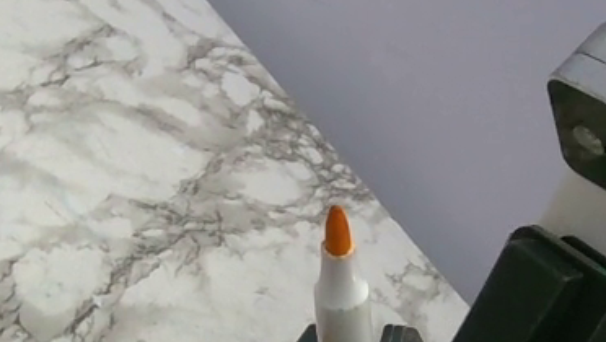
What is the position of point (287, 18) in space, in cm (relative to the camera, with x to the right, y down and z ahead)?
(-1.3, -16.3, 79.9)

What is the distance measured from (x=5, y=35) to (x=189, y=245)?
7.91 inches

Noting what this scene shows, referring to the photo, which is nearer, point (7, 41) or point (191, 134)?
point (7, 41)

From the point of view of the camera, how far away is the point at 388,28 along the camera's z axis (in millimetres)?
747

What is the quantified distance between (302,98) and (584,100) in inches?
25.71

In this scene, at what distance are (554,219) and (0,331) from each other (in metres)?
0.31

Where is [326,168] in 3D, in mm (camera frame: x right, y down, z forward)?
(26, -1, 728)

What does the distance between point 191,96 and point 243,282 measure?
199 millimetres

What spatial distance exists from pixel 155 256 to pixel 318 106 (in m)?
0.36

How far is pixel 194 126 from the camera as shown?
0.63 m

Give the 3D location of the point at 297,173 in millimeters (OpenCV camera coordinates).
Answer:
(-3, 3, 684)

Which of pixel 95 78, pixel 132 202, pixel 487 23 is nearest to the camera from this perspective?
pixel 132 202

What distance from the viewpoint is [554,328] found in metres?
0.18

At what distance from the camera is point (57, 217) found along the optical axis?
464 mm

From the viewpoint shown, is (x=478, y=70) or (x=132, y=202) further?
(x=478, y=70)

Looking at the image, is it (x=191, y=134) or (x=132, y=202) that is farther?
(x=191, y=134)

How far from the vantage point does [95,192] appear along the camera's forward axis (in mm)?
498

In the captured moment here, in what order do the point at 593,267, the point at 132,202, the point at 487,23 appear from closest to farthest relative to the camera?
1. the point at 593,267
2. the point at 132,202
3. the point at 487,23

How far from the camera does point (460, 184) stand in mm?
747

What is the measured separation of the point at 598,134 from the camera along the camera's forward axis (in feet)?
0.55

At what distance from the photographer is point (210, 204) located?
1.874 ft

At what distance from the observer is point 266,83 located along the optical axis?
0.76 m

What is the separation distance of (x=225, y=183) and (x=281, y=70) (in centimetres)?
25.2
